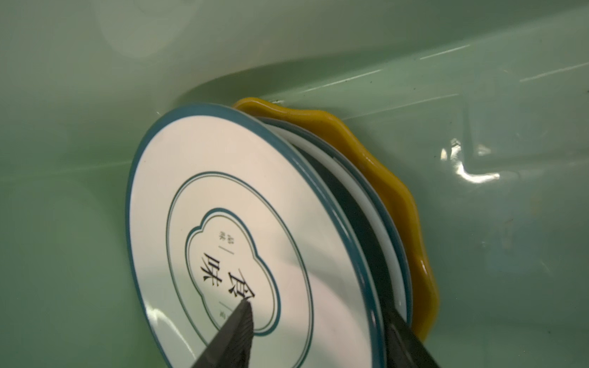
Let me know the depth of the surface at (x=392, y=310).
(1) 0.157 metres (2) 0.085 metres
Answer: 2
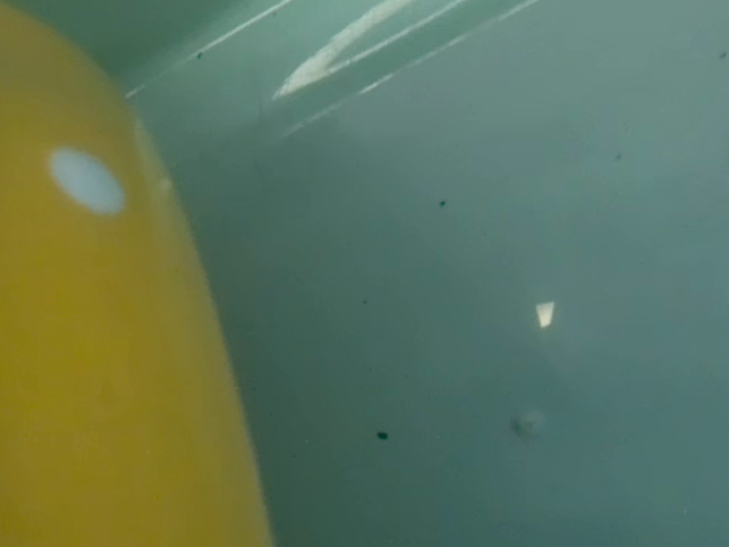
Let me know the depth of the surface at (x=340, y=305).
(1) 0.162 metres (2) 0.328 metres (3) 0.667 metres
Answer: 1
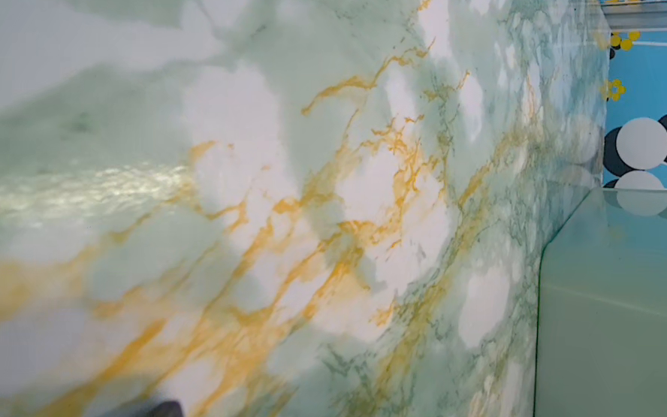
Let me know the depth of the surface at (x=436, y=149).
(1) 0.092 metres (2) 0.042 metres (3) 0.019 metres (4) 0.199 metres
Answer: 4
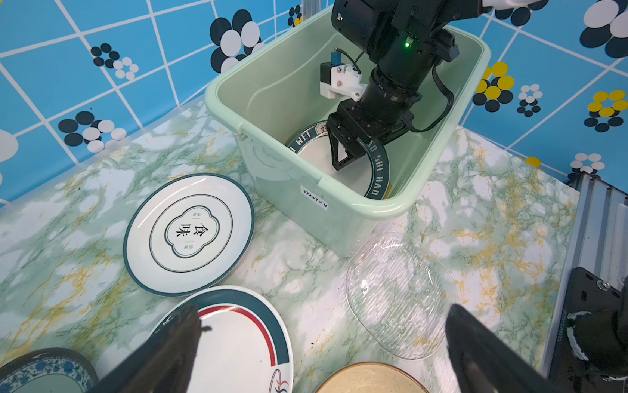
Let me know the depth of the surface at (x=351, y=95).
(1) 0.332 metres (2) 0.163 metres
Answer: 1
